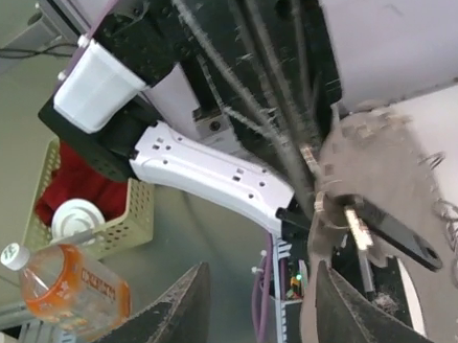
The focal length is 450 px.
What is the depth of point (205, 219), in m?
0.724
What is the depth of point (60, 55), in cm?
62.6
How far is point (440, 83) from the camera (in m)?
0.746
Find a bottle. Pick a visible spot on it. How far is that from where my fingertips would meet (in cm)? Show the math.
Where the fingertips would meet: at (261, 276), depth: about 14.9 cm
Bottle: at (75, 293), depth: about 57.4 cm
Forward = object depth - fingertip depth = 57.4 - 14.9 = 42.5 cm
Right of the fingertips: about -24.1 cm
Down from the fingertips: about 7.0 cm
Straight-line distance = sqrt(forward^2 + right^2 + down^2) = sqrt(42.5^2 + (-24.1)^2 + 7.0^2) = 49.4 cm
